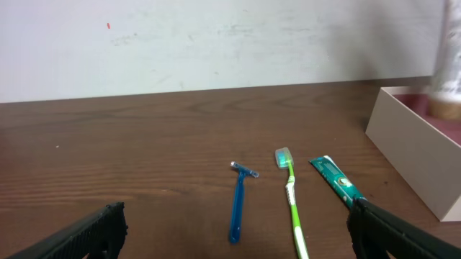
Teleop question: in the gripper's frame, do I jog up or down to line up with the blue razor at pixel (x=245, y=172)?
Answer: down
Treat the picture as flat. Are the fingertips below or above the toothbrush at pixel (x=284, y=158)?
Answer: below
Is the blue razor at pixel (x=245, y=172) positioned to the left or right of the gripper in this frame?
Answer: right
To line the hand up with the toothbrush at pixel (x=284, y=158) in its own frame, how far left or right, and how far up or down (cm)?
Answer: right 8.0 centimetres, then down 12.5 centimetres
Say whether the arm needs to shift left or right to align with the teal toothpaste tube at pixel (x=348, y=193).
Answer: right
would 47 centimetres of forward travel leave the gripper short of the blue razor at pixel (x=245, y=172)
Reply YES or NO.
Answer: NO
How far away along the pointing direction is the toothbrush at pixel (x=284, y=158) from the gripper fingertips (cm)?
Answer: 23.2 centimetres
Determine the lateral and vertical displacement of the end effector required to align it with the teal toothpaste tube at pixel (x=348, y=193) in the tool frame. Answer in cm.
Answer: right 14.7 centimetres, then down 12.9 centimetres
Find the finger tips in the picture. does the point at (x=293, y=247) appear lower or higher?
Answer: lower
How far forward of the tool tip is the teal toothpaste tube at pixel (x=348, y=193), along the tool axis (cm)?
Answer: 15.9 centimetres
